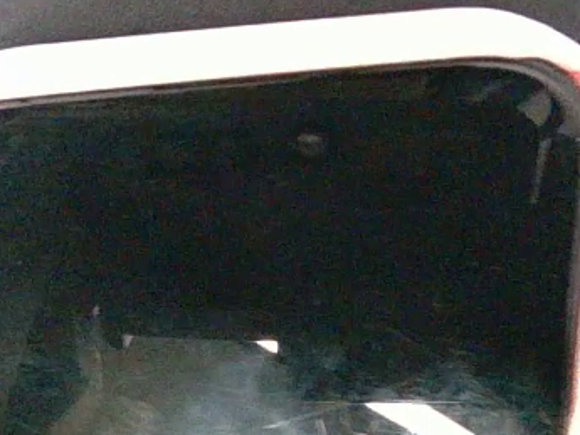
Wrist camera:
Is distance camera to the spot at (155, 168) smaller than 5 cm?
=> No
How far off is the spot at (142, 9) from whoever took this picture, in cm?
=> Approximately 7.1 cm
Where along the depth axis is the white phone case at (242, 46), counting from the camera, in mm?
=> Approximately 69 mm
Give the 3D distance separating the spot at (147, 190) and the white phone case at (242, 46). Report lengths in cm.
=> Approximately 1.8 cm
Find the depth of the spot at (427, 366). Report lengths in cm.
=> Approximately 7.9 cm
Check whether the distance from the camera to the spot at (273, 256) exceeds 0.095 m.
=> No
